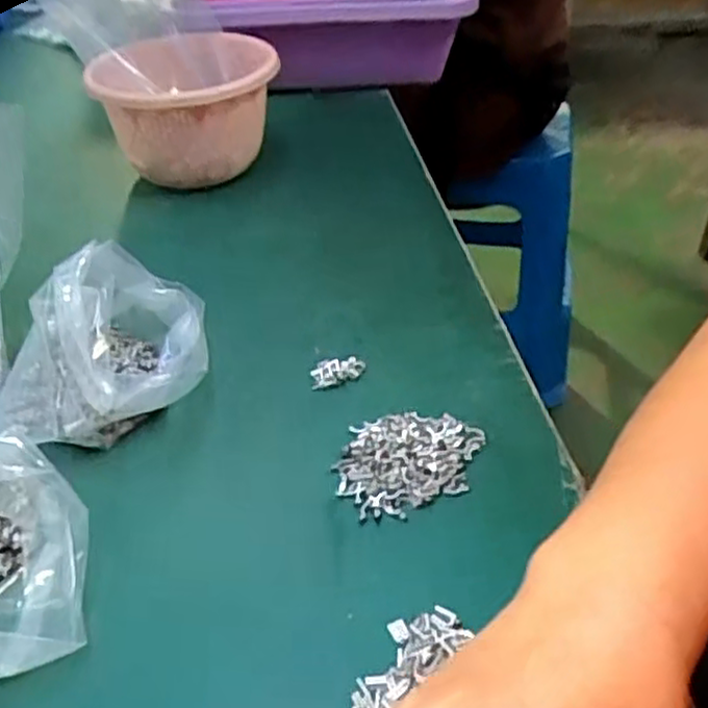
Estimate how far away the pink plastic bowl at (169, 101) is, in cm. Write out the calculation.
Endpoints: (83, 71), (279, 71)
True size ≈ 16.0 cm
Size in the image = 279 - 83 = 196 px
Focal length ≈ 750 px
Distance = focal length × true size / size in the image = 750 × 16.0 / 196 = 61.2 cm
